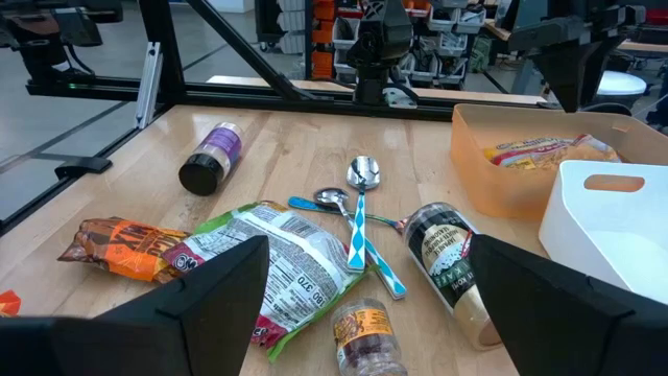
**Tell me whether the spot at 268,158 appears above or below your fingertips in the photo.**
The spot at 268,158 appears above the fingertips in the photo.

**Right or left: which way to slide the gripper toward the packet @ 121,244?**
Left, no doubt.

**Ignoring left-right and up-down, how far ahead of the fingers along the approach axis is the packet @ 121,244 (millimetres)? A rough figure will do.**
156 millimeters forward.

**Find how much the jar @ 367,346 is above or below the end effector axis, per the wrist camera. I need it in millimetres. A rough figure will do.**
Shift 107 millimeters down to line up.

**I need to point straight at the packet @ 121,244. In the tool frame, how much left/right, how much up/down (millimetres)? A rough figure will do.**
It's 195 millimeters left and 89 millimeters down.

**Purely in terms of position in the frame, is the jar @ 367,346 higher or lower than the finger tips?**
In the frame, the jar @ 367,346 appears lower than the finger tips.

